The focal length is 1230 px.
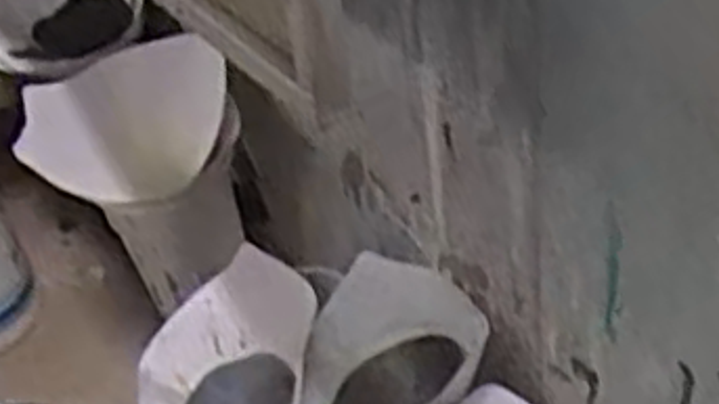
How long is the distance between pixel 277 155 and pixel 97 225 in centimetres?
18.1

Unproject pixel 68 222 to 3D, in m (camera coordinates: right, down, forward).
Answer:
(-0.207, 0.016, 0.900)

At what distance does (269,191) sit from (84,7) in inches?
6.89

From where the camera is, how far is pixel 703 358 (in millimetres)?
506

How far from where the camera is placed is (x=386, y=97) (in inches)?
24.82

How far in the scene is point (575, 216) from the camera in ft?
1.817

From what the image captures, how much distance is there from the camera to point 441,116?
1.945 feet

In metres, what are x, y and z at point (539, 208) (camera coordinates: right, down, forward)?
(0.085, 0.003, 0.575)

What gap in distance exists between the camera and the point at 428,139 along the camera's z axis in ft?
2.025

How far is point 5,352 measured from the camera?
2.804ft

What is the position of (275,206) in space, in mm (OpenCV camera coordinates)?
(-56, 3, 844)

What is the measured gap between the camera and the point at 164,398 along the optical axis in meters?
0.682

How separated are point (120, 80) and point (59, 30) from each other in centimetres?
12.4

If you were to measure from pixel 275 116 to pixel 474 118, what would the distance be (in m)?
0.189

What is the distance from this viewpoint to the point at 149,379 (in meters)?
0.687

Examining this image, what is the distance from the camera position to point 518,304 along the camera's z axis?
2.043 feet
